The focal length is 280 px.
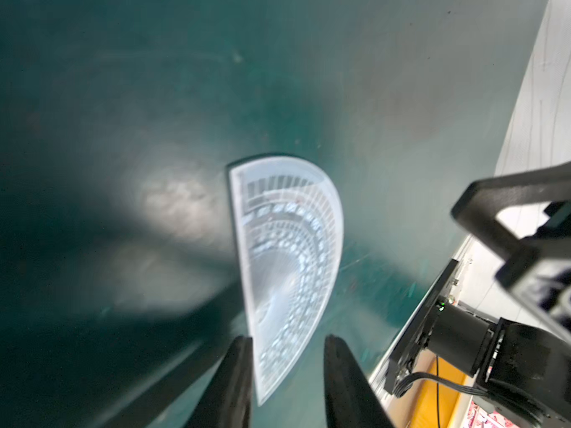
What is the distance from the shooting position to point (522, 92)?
43.5cm

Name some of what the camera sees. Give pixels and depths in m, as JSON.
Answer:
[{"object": "half-circle protractor", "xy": [285, 264], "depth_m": 0.107}]

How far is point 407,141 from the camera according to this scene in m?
0.15

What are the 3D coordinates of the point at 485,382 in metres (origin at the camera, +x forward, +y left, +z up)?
(0.316, -0.219, -0.172)

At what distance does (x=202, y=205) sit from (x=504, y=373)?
37.3 centimetres

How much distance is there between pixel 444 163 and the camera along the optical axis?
0.737 ft

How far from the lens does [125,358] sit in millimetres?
73

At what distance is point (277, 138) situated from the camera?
0.08m

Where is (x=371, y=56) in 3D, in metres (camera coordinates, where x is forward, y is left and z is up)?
(0.104, -0.033, 0.057)

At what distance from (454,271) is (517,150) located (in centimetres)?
24.5

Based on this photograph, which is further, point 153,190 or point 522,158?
point 522,158

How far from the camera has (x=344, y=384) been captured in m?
0.07

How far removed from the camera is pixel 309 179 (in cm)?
10.2

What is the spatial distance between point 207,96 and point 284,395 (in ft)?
0.45

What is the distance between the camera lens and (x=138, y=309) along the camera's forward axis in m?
0.07

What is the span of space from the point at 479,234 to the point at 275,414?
12.2 centimetres

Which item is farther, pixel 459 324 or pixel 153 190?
pixel 459 324

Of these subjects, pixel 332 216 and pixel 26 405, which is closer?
pixel 26 405
